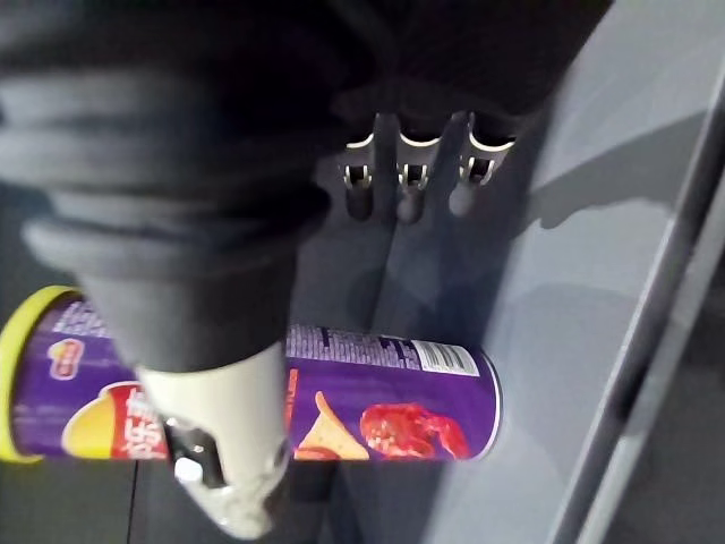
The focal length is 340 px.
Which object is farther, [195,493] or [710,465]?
[710,465]

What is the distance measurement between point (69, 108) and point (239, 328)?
0.037m

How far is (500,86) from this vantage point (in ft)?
0.195

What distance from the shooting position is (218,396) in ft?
0.217

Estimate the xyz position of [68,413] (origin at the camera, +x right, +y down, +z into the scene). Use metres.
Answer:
(-0.087, 0.039, 0.104)

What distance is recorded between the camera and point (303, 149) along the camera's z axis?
0.161ft

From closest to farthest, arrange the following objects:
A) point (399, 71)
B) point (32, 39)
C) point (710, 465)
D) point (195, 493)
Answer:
point (32, 39) → point (399, 71) → point (195, 493) → point (710, 465)

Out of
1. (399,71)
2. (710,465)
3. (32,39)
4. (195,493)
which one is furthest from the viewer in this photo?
(710,465)

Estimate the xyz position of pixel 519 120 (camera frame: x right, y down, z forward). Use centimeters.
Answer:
(3.9, -3.9, 8.1)

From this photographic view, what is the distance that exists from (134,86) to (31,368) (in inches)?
4.29

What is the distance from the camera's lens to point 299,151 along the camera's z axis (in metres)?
0.049

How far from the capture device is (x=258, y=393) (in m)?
0.070

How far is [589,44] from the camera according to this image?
0.428 ft

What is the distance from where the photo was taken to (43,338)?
105 mm

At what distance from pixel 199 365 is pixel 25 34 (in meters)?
0.049

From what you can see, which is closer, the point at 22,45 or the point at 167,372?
the point at 22,45

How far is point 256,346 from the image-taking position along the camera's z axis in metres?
0.064

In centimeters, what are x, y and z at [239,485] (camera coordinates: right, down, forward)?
(-2.7, 4.8, 8.2)

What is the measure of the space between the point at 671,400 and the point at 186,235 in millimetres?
164

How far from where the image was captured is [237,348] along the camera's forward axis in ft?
0.203

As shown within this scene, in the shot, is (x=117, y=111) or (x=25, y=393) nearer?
(x=117, y=111)

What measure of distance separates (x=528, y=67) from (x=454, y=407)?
0.425ft

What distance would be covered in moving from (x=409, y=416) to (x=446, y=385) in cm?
2.3
